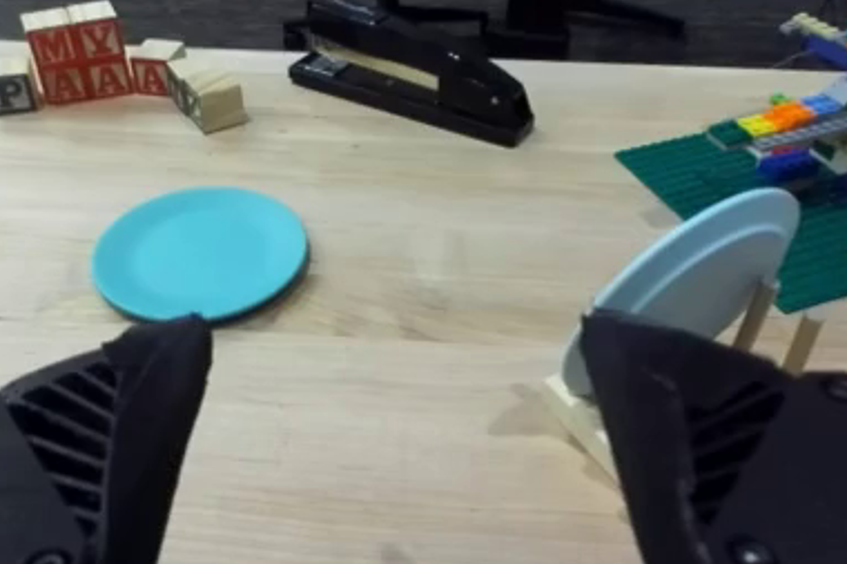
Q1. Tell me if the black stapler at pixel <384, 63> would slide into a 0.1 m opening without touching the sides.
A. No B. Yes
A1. B

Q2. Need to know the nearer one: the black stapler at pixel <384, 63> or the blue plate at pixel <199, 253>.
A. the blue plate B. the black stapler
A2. A

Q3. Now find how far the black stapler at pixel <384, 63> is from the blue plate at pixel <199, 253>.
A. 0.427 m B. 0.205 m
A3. B

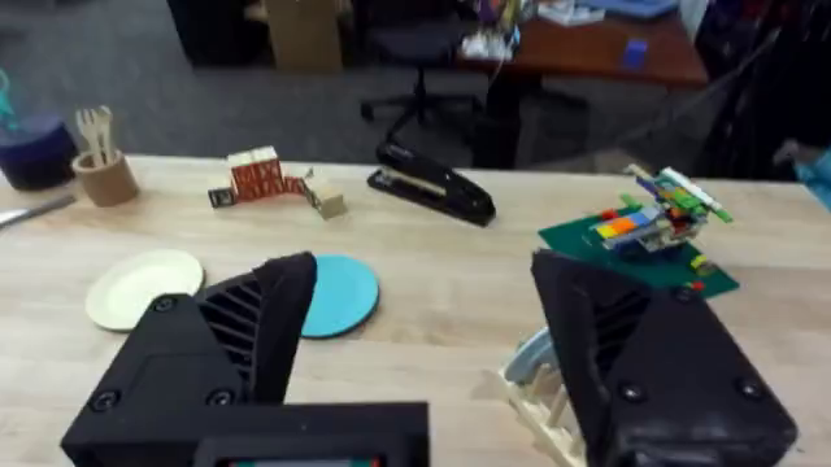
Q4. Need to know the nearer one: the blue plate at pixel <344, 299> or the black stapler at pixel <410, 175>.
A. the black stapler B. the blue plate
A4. B

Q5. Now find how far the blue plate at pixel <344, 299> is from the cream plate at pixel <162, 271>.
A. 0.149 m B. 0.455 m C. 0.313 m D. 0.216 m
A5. D

